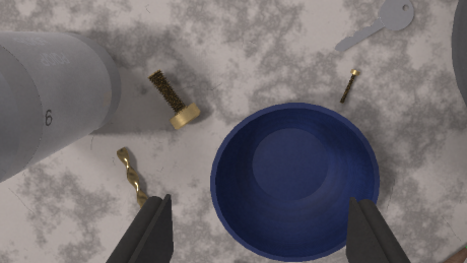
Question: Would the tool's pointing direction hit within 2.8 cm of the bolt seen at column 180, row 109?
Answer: no

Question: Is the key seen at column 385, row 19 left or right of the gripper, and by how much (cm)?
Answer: 7.6 cm right

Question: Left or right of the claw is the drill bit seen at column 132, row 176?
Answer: left

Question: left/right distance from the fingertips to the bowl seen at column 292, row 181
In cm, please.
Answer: 2.1 cm right

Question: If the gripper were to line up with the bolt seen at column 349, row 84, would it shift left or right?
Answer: right

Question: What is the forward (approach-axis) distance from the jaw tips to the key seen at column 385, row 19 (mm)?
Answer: 117 mm

